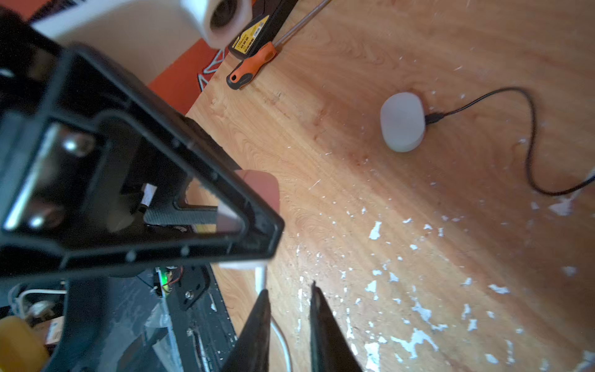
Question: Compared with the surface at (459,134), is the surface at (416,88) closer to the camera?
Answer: no

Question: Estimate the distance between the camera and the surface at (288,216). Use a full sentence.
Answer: The distance between the lens and the surface at (288,216) is 0.292 m.

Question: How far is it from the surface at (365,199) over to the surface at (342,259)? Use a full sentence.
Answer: The surface at (365,199) and the surface at (342,259) sit about 0.070 m from each other.

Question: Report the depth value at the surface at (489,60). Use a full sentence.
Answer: Along the camera's viewing axis, the surface at (489,60) is 0.214 m out.

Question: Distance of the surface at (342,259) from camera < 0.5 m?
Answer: yes

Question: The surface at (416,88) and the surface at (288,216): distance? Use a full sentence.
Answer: The Euclidean distance from the surface at (416,88) to the surface at (288,216) measures 0.217 m.

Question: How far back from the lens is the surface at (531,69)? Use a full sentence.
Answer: The camera is separated from the surface at (531,69) by 0.195 m.

